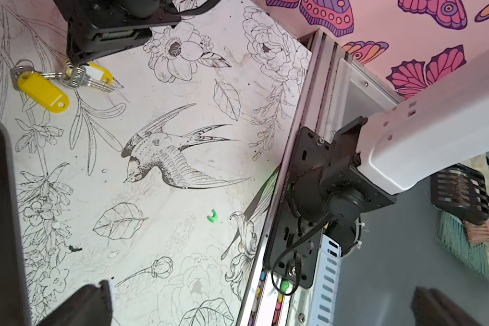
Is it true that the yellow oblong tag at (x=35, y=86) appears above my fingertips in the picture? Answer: yes
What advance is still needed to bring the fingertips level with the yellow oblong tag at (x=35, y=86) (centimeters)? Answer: 22.9
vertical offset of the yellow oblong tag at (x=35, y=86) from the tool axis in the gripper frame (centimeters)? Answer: 2.4 down
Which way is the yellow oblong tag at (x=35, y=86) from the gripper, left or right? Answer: left
